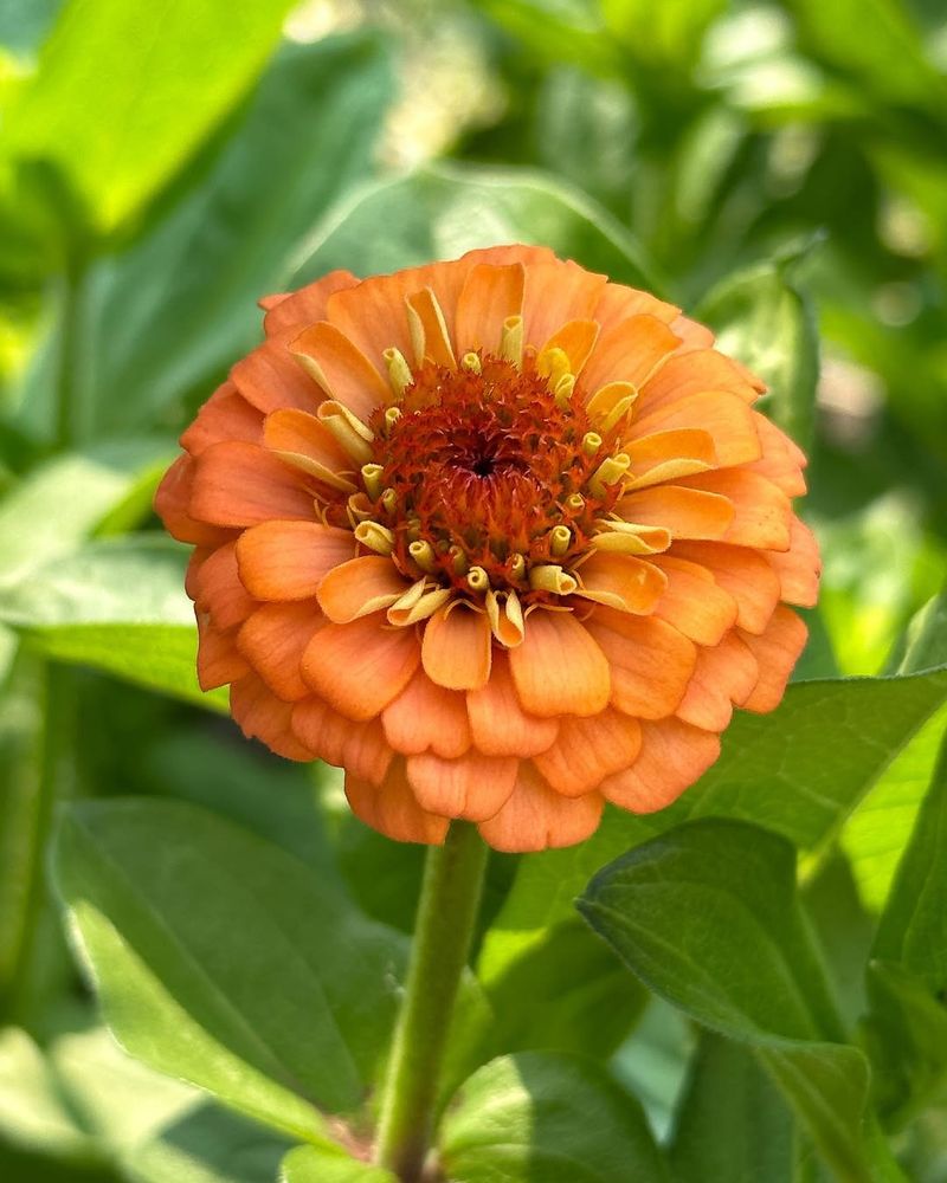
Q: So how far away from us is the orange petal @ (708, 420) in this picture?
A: 22.6 cm
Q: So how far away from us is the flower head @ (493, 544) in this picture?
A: 22.6 cm
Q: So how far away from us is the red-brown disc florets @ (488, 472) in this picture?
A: 23.3 cm
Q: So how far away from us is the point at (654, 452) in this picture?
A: 22.9 cm
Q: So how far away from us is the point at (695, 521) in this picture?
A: 22.0 cm
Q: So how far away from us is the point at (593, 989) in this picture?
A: 27.5 cm
